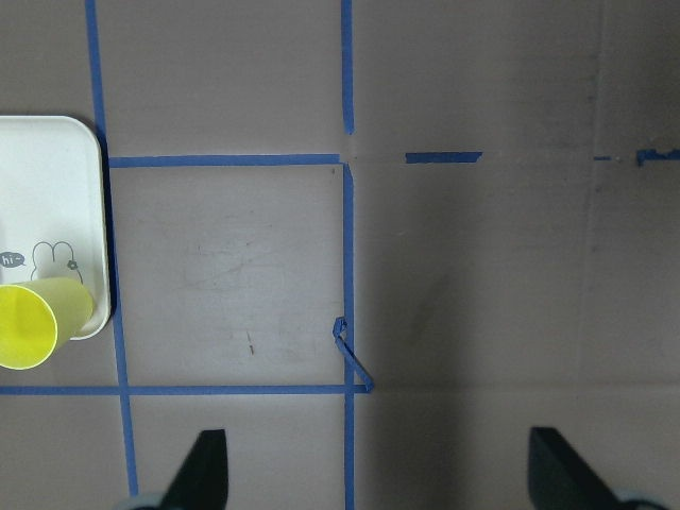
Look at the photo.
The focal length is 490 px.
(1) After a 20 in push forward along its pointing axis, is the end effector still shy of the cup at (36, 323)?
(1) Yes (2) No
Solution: (2) No
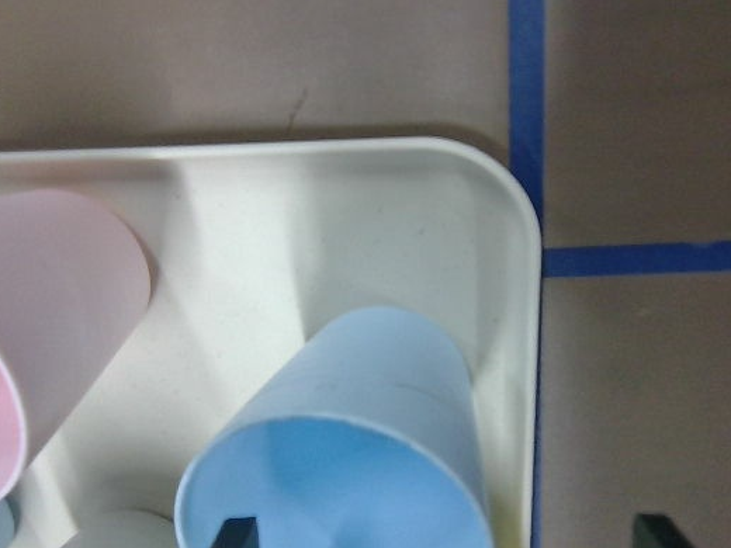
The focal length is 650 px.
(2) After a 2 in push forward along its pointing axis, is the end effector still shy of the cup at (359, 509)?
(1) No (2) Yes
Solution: (1) No
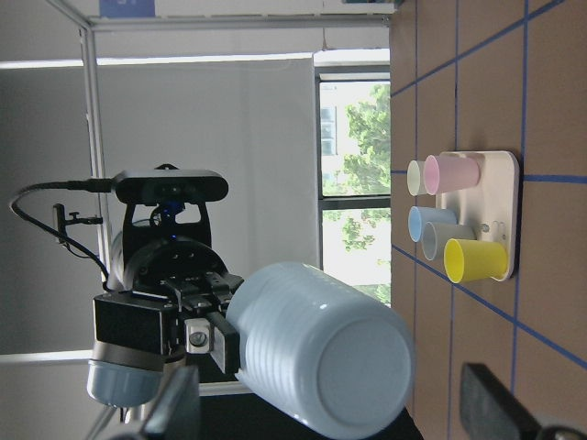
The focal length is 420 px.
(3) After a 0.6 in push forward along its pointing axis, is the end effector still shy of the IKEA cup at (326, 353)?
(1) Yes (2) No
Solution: (1) Yes
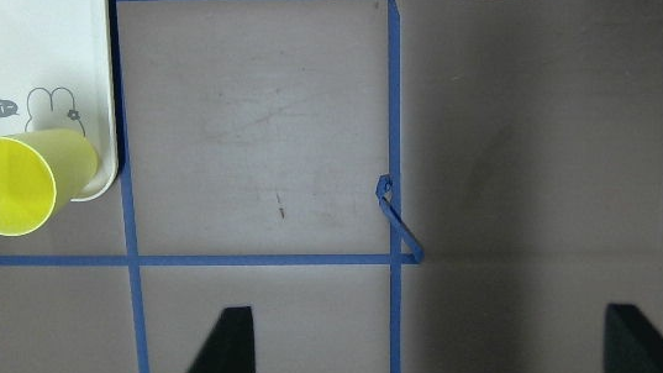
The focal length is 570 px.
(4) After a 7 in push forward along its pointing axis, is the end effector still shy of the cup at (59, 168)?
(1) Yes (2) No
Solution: (1) Yes
